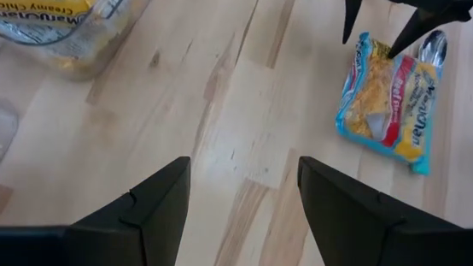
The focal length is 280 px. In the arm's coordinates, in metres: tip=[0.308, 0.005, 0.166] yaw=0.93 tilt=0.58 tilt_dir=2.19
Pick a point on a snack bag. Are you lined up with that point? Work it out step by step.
Snack bag: at (383, 120)
Spot straight below the gripper: (197, 173)
Offset right in the image ≈ 0.194 m
Offset up in the image ≈ 0.055 m
Image right, in the arm's axes = (cos(yaw), sin(yaw)) = (cos(0.93), sin(0.93)) = (0.598, 0.802)
Image up, in the arm's axes = (-sin(yaw), cos(yaw)) = (-0.802, 0.598)
Move = offset right × image right + offset up × image up = 0.194 × (0.598, 0.802) + 0.055 × (-0.802, 0.598) = (0.072, 0.188) m
Target = tip + move = (0.308, 0.005) + (0.072, 0.188) = (0.380, 0.193) m
Length of the move = √(0.072² + 0.188²) = 0.201 m
Lined up (within 0.02 m)? 0.201 ≥ 0.02, so no
